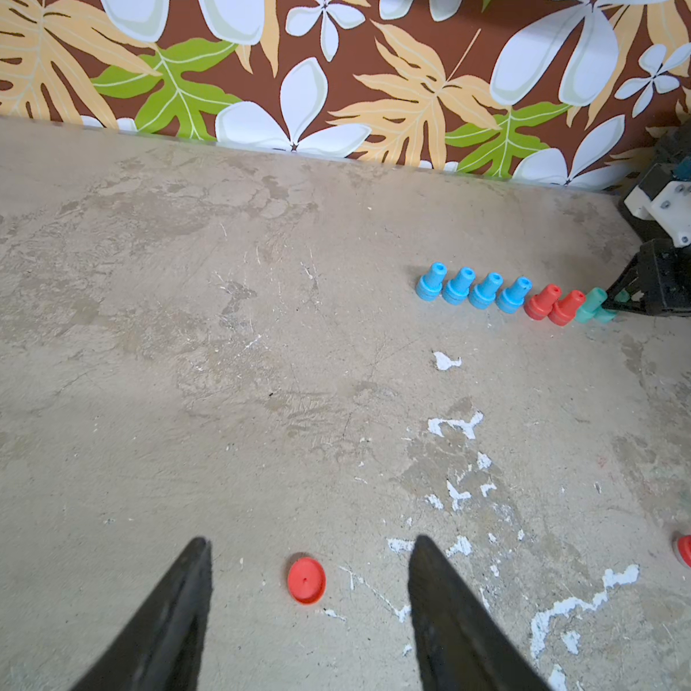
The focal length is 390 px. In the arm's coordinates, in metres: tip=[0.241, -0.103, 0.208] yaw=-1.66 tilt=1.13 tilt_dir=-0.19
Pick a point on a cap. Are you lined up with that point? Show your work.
Cap: pixel (306, 580)
Spot straight below the gripper: (252, 617)
Gap right in the image ≈ 0.034 m
Gap up in the image ≈ 0.020 m
Image right, in the arm's axes = (cos(yaw), sin(yaw)) = (cos(-1.66), sin(-1.66)) = (-0.089, -0.996)
Image up, in the arm's axes = (-sin(yaw), cos(yaw)) = (0.996, -0.089)
Move = gap right * image right + gap up * image up = 0.034 * (-0.089, -0.996) + 0.020 * (0.996, -0.089) = (0.017, -0.036) m
Goal = tip + move = (0.241, -0.103) + (0.017, -0.036) = (0.258, -0.139) m
Distance to move = sqrt(0.017^2 + (-0.036)^2) = 0.040 m
Lined up (within 0.02 m)? 0.040 >= 0.02, so no
